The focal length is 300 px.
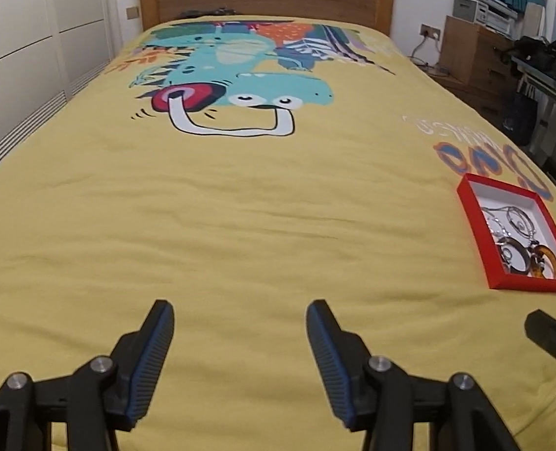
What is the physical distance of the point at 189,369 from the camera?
0.243 metres

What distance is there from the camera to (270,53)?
1022mm

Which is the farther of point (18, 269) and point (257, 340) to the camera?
point (18, 269)

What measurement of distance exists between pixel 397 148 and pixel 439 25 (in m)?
1.862

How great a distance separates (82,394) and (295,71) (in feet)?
3.162

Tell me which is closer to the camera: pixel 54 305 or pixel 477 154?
pixel 54 305

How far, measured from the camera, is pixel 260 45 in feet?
3.654

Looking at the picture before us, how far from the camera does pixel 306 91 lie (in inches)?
28.17

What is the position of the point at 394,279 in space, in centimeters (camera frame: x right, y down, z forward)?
(13.5, 6.1, 32.4)

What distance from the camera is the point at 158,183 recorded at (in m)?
0.419

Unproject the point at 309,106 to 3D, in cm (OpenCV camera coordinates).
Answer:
(7.4, -26.1, 62.9)

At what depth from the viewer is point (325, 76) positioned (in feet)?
2.772

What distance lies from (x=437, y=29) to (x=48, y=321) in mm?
2422

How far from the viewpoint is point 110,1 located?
1.315 metres

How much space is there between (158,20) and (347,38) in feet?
3.729

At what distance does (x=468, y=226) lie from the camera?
0.393m

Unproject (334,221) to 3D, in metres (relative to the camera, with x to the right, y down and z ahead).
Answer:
(0.073, -0.005, 0.383)

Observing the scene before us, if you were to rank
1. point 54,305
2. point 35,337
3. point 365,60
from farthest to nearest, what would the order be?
point 365,60
point 54,305
point 35,337

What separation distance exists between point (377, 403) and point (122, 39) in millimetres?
2221

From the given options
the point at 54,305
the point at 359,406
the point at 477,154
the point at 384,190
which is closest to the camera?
the point at 359,406

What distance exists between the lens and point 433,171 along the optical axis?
0.479m

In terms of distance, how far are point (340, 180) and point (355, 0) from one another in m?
1.686

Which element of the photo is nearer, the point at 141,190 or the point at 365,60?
the point at 141,190
